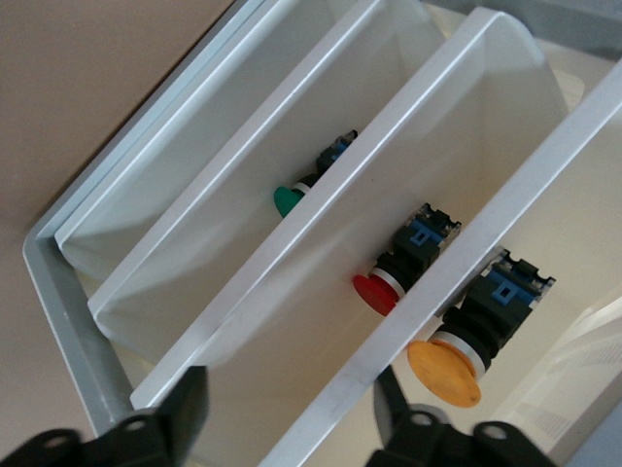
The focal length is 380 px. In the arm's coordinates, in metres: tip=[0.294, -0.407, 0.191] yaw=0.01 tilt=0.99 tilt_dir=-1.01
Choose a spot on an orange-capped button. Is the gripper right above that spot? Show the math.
Orange-capped button: pixel (445, 373)
Where the gripper would land: (246, 323)
Offset right in the image ~ 0.061 m
Offset up in the image ~ -0.013 m
Image right, in the arm's axes = (cos(yaw), sin(yaw)) = (cos(0.01), sin(0.01)) = (1.000, 0.010)
Image up, in the arm's axes = (-sin(yaw), cos(yaw)) = (-0.010, 1.000)
Move = offset right * image right + offset up * image up = 0.061 * (1.000, 0.010) + (-0.013) * (-0.010, 1.000) = (0.061, -0.012) m
Goal = tip + move = (0.294, -0.407) + (0.061, -0.012) = (0.355, -0.419) m
Distance to move = sqrt(0.061**2 + (-0.012)**2) = 0.062 m
Lined up (within 0.02 m)? 0.062 >= 0.02, so no
